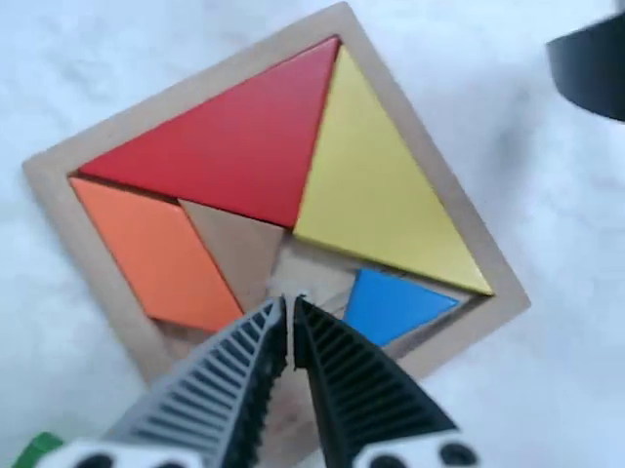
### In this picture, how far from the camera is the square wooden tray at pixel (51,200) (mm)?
138mm.

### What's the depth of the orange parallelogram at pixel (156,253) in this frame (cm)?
13.8cm.

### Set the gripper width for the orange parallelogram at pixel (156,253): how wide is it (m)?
0.026m.

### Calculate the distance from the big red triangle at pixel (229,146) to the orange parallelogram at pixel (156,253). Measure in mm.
41mm.

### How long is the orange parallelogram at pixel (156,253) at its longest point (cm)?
5.1cm.

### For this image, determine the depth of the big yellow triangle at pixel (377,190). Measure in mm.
146mm.

